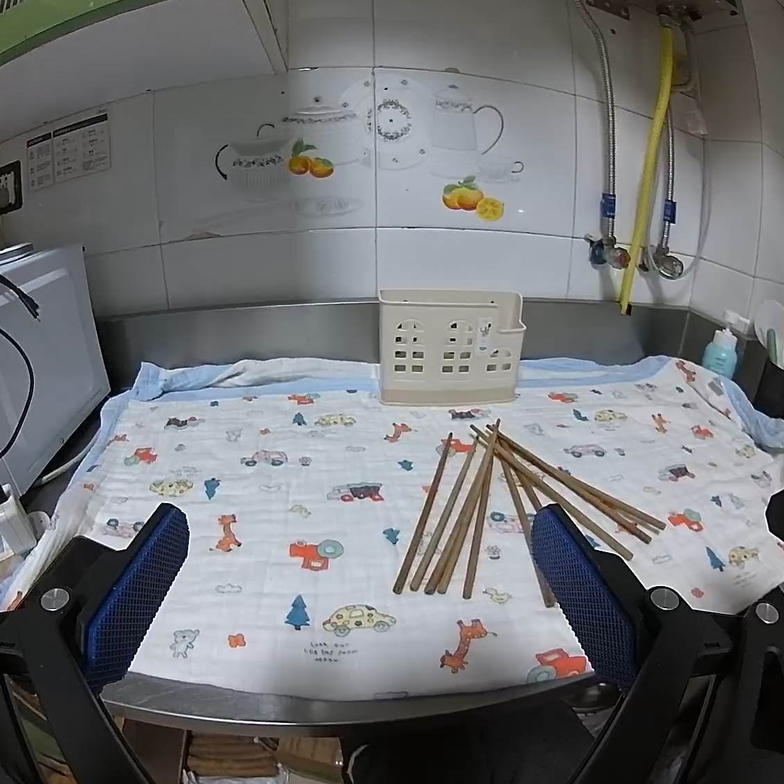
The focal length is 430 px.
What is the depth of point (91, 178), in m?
0.516
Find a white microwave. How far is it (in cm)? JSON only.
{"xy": [72, 372], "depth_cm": 48.2}
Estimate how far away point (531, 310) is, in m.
0.649
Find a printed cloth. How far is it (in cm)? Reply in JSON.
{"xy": [299, 481], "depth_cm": 42.7}
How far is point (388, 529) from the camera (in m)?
0.366
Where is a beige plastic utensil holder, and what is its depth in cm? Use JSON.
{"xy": [449, 347], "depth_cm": 53.3}
